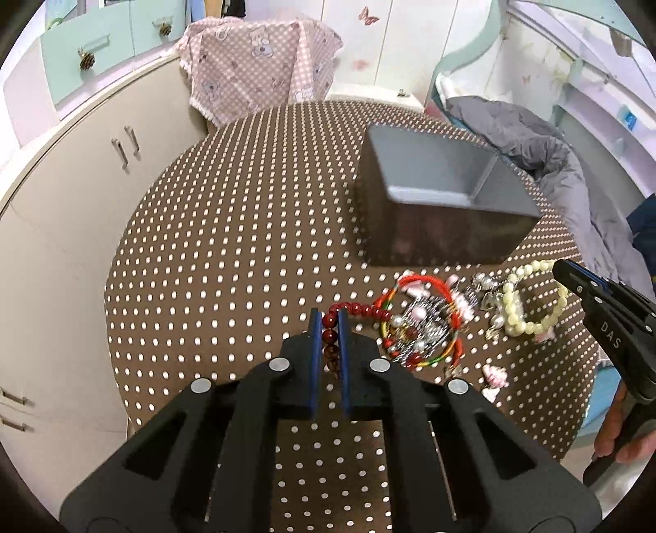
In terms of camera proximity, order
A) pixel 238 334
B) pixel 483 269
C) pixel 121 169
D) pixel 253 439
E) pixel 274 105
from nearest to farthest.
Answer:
pixel 253 439, pixel 238 334, pixel 483 269, pixel 121 169, pixel 274 105

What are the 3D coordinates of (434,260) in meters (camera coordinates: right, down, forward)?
(0.084, 0.006, 0.190)

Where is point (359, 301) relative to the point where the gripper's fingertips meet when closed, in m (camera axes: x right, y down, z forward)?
(0.021, -0.002, 0.042)

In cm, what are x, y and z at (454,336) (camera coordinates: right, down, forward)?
(8.6, 5.7, 15.2)

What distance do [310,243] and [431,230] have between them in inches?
3.60

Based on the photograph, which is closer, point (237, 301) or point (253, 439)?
point (253, 439)

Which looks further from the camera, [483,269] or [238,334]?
[483,269]

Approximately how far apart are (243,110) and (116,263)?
3.067ft

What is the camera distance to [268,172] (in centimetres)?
24.6

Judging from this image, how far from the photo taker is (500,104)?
3.559ft

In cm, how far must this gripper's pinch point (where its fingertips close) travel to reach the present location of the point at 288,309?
4.3

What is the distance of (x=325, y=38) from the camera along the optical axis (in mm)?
925

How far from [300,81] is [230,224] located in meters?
0.81

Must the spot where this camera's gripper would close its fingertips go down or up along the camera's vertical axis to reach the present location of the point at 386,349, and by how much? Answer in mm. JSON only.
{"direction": "down", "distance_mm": 27}

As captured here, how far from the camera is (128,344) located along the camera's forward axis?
0.13 meters

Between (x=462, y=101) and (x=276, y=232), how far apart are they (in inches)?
58.46

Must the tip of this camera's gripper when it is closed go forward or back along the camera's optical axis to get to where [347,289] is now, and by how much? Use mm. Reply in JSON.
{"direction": "forward", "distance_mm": 47}

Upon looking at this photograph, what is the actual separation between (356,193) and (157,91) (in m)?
0.83

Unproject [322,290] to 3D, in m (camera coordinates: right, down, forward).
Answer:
(-0.005, 0.026, 0.175)

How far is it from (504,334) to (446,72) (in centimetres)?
173.9

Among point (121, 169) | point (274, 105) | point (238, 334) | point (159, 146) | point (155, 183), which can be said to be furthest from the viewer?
point (274, 105)

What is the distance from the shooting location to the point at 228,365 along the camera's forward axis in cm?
13.7

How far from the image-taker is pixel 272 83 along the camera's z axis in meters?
0.79

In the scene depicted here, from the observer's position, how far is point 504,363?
0.484 ft

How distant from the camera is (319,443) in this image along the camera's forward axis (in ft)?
0.38

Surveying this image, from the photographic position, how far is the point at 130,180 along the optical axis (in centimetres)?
56.4

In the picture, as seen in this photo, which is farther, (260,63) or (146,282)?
(260,63)
